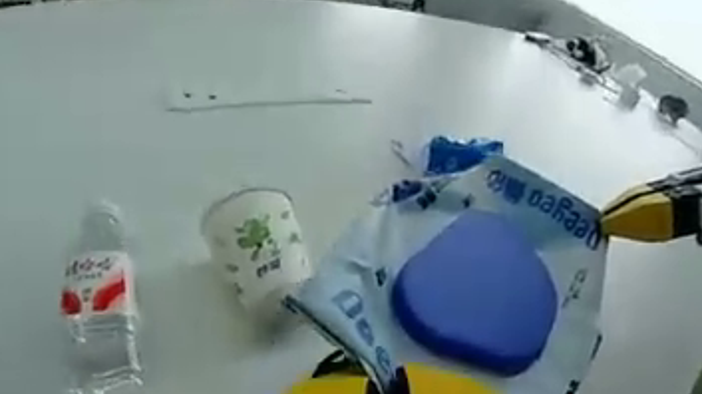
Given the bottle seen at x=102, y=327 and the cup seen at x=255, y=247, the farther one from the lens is the cup.
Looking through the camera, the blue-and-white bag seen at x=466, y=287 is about 16.8 cm away.
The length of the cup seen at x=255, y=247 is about 9.4 cm.
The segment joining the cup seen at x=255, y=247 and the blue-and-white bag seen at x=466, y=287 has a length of 14.9 cm.
